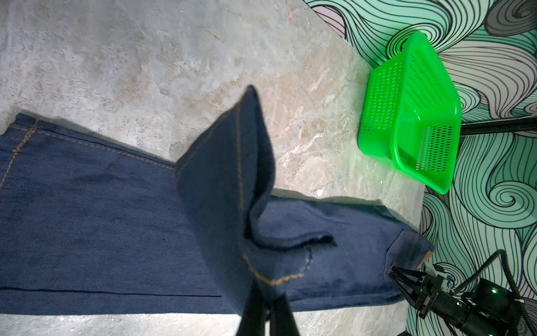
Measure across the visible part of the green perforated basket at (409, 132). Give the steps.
Actual size ≈ 26.8 cm
Edge pixels: (402, 173), (428, 40)
Apparent size = √((428 − 402)² + (173 − 40)²) = 136 px
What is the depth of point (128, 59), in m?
0.21
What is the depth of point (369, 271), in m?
0.49
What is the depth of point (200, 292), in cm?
26.7
